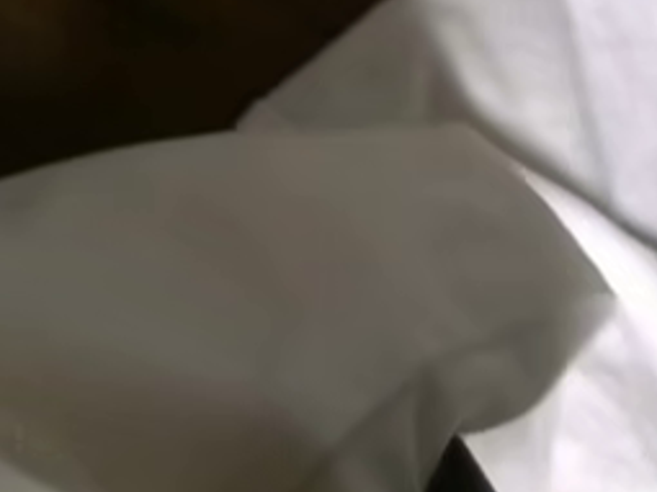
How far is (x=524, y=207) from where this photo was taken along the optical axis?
0.631 feet

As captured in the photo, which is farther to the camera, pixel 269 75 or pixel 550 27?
pixel 550 27

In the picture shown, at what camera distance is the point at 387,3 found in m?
0.185

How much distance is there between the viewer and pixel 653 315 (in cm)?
20.5

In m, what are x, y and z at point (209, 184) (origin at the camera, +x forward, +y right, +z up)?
(0.161, -0.022, 0.012)

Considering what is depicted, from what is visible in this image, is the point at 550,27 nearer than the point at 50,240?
No

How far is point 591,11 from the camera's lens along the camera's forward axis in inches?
8.08

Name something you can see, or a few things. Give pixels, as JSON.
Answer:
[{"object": "garment", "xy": [354, 310]}]

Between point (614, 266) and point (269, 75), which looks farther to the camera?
point (614, 266)

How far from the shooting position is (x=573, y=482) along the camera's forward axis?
0.646 ft

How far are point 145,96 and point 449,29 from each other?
0.227 feet

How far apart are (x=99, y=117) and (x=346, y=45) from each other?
55 millimetres

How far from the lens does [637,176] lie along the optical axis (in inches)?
8.38

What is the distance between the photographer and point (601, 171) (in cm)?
20.6

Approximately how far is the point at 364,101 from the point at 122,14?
0.053 m

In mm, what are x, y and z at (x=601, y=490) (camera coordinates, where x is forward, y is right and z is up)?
(200, 66, -59)

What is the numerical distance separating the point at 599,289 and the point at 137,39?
0.393 feet

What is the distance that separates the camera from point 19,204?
0.498 ft
